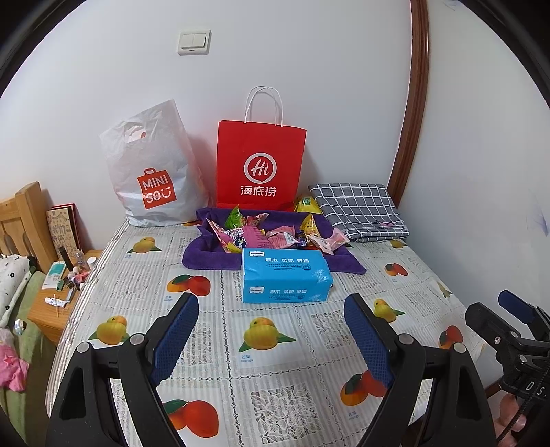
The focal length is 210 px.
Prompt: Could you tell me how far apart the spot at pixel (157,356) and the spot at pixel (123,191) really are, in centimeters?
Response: 54.0 centimeters

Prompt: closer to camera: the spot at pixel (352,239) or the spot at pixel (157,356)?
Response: The spot at pixel (157,356)

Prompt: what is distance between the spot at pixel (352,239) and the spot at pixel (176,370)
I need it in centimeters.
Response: 53.7 centimeters

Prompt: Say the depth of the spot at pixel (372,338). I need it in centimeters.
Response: 7.8 centimeters

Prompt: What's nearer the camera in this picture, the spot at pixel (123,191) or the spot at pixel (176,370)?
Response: The spot at pixel (176,370)

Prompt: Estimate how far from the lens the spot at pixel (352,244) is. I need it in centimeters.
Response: 56.4 centimeters

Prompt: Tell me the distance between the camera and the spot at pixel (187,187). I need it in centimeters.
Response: 48.1 centimeters

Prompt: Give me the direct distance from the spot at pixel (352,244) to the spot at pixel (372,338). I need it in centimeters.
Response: 52.0 centimeters

